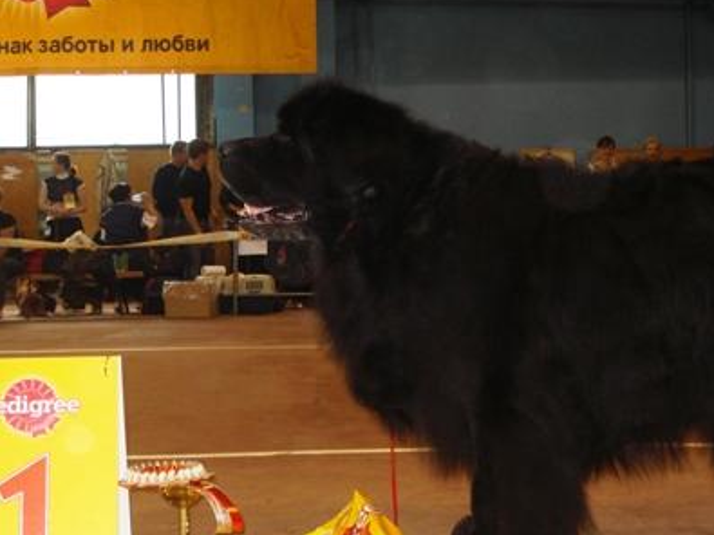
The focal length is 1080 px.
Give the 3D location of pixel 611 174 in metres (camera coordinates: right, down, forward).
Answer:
(0.72, -0.26, 3.04)

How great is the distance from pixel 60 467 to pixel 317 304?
81cm

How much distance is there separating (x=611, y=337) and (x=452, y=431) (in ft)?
1.61

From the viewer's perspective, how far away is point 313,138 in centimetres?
300

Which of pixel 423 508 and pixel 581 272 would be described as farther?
pixel 423 508

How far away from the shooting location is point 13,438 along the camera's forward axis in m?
2.83

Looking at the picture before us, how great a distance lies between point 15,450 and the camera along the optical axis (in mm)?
2818

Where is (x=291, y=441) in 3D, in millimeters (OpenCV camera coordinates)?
(-311, 834, 5154)

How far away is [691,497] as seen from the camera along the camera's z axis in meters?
3.95

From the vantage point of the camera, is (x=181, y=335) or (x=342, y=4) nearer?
(x=181, y=335)

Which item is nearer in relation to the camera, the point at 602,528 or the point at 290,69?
the point at 602,528

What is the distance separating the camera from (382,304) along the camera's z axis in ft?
9.43

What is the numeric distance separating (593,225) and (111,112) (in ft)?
54.1

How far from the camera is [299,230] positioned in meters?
3.08

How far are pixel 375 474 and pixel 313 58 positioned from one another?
20.4ft

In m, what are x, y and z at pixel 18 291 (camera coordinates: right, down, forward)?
(-4.48, 0.32, 14.38)

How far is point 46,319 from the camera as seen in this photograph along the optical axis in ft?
41.5

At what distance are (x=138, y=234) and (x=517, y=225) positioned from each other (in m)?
11.0

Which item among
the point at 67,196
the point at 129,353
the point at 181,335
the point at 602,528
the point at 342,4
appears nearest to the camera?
the point at 602,528

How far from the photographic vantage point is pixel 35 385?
2.87 m

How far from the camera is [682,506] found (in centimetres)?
382

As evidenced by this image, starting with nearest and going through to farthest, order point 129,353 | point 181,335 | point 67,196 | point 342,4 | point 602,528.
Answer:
point 602,528, point 129,353, point 181,335, point 67,196, point 342,4

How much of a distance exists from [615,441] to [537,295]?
470 millimetres
